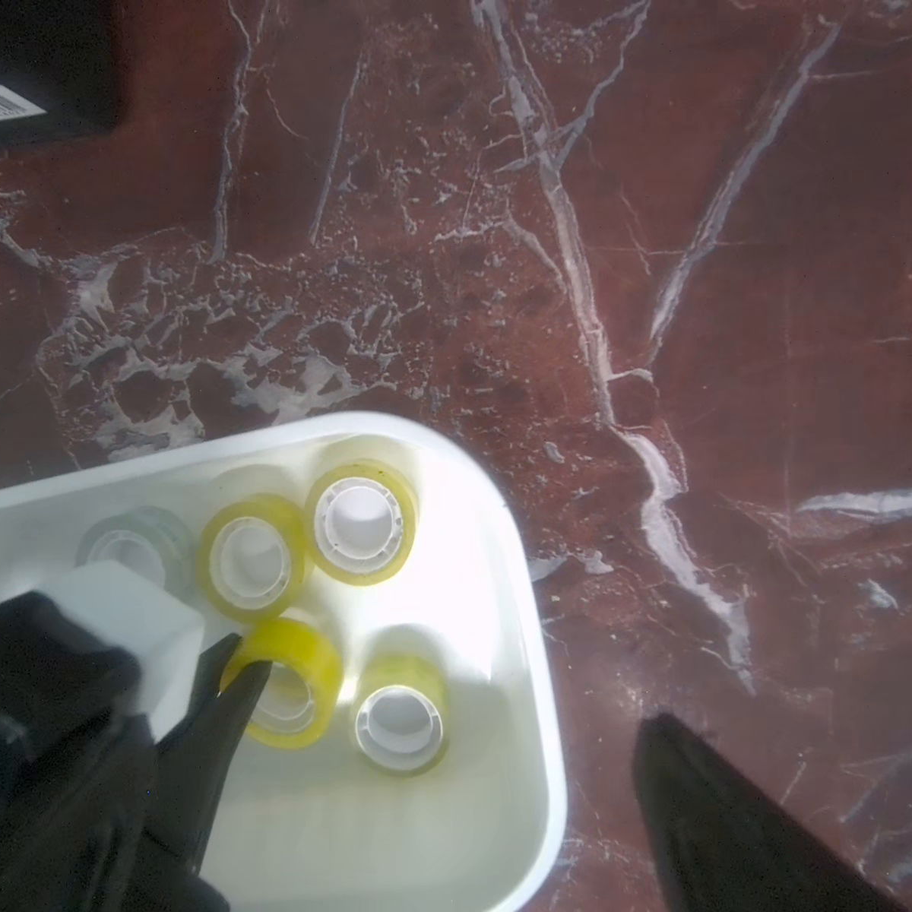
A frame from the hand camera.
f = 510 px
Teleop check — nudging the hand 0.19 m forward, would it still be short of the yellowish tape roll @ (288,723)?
no
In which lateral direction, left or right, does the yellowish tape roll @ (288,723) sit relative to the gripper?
left
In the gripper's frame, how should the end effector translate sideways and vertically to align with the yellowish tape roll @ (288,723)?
left: 0.043 m, down: 0.103 m
